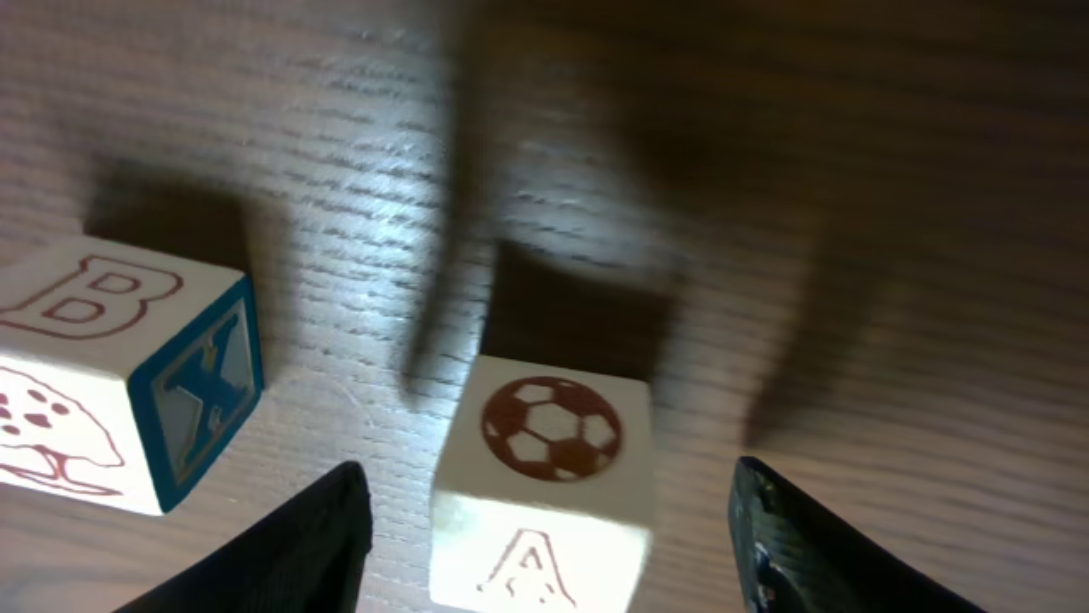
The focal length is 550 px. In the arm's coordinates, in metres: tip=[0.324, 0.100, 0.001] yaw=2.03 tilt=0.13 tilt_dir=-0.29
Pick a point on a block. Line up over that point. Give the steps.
Block: at (130, 356)
Spot straight below the gripper: (538, 507)
Gap right in the picture ≈ -0.053 m
Gap up in the picture ≈ 0.035 m
Picture right, in the arm's axes = (cos(yaw), sin(yaw)) = (cos(2.03), sin(2.03)) = (-0.443, 0.896)
Picture up, in the arm's axes = (-sin(yaw), cos(yaw)) = (-0.896, -0.443)
Move = gap right × picture right + gap up × picture up = -0.053 × (-0.443, 0.896) + 0.035 × (-0.896, -0.443) = (-0.008, -0.063) m
New position = tip + move = (0.324, 0.100) + (-0.008, -0.063) = (0.316, 0.037) m
Length of the move = √((-0.008)² + (-0.063)²) = 0.064 m
Lined up before the move (within 0.02 m)? 0.064 ≥ 0.02, so no
